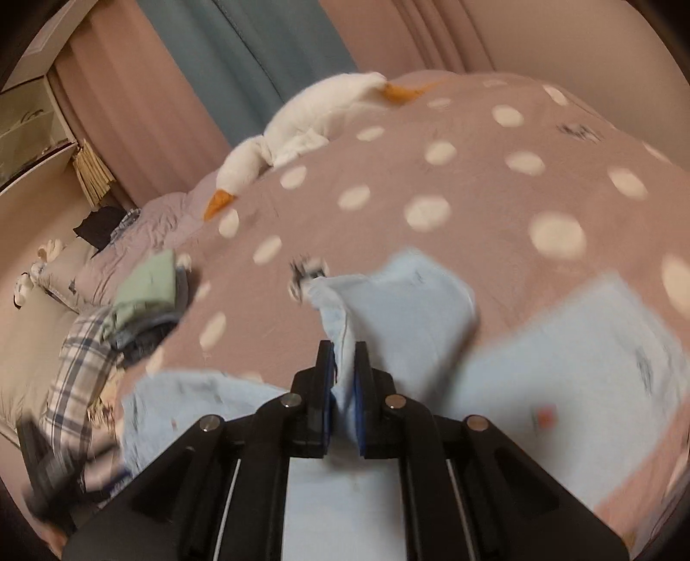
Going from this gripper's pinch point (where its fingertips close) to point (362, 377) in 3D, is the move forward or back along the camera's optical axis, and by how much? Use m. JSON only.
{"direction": "back", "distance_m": 0.040}

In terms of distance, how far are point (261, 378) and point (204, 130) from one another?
1.39 metres

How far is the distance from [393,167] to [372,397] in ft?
1.61

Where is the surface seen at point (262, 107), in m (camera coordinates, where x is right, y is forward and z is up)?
(-0.411, 1.047, 0.855)

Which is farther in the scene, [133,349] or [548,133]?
[133,349]

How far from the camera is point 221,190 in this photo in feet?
2.44

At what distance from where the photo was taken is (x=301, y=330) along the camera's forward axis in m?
0.31

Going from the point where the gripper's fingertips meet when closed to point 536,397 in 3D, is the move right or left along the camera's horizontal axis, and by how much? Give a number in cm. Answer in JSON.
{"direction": "right", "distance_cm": 12.6}

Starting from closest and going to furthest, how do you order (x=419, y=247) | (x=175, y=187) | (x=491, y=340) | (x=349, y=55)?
(x=491, y=340) → (x=419, y=247) → (x=349, y=55) → (x=175, y=187)

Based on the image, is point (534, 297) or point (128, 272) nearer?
point (534, 297)

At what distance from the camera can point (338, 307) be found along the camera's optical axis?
13.3 centimetres

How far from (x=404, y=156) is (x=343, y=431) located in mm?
515

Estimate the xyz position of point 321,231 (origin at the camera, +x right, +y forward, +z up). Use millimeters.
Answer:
(-43, 448, 87)

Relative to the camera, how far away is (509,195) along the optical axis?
287mm

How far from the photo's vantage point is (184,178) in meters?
1.24

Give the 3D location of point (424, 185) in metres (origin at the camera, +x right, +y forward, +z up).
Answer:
(0.127, 0.394, 0.156)

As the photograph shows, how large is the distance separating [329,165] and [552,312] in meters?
0.51

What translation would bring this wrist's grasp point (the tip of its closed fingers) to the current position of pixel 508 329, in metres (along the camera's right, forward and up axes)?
(0.133, 0.057, -0.003)

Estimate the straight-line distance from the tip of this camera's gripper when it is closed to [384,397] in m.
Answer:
0.05

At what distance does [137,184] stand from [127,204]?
0.15 metres

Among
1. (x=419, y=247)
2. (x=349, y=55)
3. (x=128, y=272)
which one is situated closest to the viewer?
(x=419, y=247)

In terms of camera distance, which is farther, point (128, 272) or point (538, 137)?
point (128, 272)

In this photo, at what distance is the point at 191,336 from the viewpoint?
426 millimetres

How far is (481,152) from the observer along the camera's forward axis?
38.6 cm

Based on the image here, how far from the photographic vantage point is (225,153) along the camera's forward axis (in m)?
1.20

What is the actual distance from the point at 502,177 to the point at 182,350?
0.61 m

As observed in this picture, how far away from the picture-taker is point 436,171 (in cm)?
40.9
